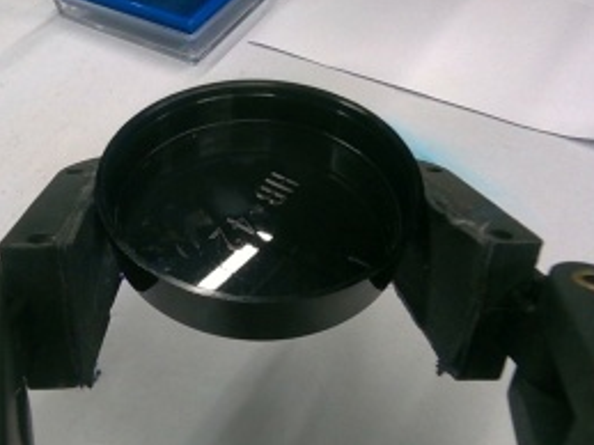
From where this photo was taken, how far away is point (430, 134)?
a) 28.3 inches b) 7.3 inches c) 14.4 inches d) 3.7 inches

b

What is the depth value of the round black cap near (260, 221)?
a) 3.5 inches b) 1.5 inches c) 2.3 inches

a

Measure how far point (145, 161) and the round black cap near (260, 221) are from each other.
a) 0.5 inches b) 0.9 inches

b

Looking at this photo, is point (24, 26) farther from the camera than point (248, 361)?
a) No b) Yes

b

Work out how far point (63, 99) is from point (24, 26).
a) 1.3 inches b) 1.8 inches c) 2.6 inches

c

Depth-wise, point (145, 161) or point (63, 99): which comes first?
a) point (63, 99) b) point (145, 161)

b

